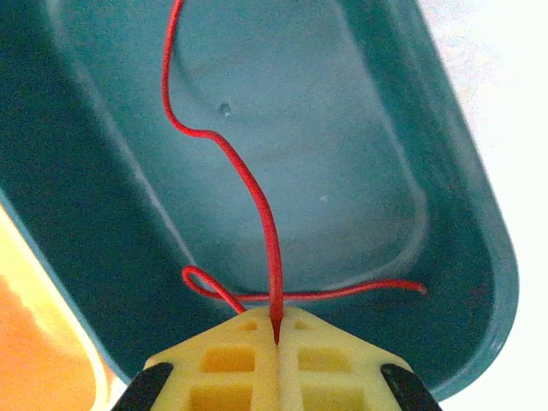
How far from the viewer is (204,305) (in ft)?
0.644

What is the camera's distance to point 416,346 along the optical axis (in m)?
0.119

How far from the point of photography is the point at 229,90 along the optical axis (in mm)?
157

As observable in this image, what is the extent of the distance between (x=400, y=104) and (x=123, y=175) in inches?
5.71

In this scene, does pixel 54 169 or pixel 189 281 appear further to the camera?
pixel 189 281

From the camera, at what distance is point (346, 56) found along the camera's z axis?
0.136m

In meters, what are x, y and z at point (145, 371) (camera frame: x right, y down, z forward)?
(-0.024, 0.031, 0.062)

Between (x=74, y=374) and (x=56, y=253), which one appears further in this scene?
(x=74, y=374)

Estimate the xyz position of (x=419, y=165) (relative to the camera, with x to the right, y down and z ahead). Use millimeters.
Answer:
(59, -16, 134)

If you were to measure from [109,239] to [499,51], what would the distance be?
7.35 inches

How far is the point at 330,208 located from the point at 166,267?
3.88 inches

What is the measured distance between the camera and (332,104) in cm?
14.4

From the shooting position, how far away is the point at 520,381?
15.9 cm

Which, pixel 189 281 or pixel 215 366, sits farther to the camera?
pixel 189 281

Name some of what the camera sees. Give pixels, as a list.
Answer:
- single red wire (262, 205)

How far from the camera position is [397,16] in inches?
2.94

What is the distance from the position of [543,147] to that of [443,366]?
3.59 inches

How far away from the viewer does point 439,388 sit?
10.1 cm
